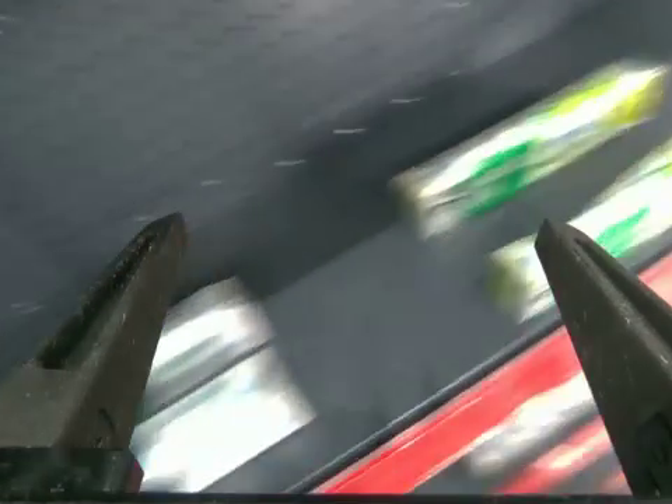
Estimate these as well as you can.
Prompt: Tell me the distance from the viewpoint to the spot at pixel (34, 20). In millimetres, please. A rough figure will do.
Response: 293 millimetres.

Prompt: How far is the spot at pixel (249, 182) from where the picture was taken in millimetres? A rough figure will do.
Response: 462 millimetres.

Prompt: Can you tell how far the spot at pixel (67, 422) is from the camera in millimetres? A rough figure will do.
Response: 69 millimetres.

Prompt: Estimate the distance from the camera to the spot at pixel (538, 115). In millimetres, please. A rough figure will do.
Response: 384 millimetres.

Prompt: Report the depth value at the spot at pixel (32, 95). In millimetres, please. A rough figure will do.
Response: 319 millimetres.

